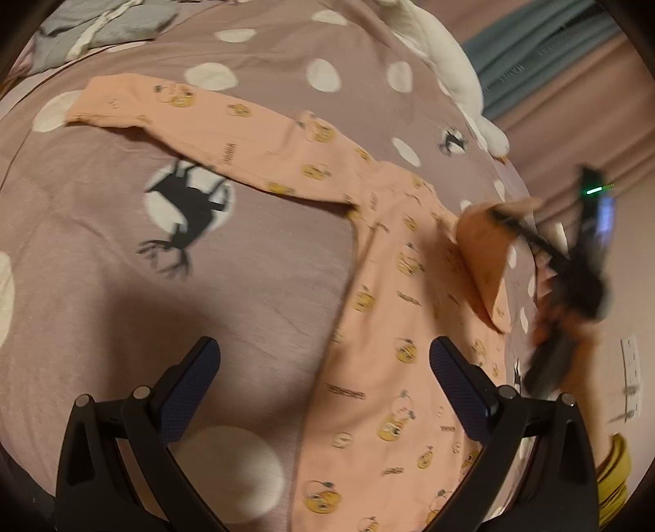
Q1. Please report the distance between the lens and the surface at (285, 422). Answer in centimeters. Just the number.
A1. 13.6

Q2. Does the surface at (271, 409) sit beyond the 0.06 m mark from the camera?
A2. Yes.

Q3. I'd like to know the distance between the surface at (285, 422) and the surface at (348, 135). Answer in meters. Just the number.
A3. 0.332

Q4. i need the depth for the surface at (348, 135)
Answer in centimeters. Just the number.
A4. 30.8

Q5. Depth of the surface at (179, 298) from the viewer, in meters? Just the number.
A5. 0.131

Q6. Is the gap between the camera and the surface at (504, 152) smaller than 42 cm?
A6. No.

